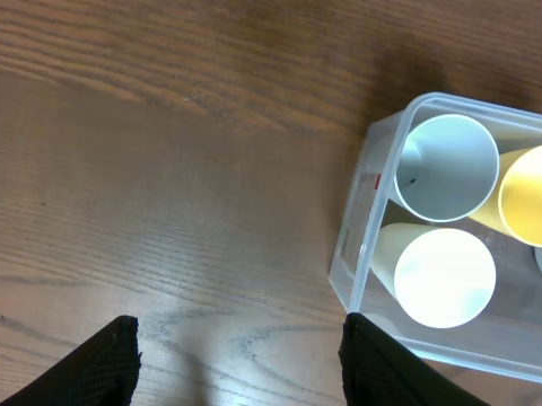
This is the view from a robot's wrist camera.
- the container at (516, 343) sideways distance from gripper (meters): right 0.296
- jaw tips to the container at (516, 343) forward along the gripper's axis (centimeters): 20.5
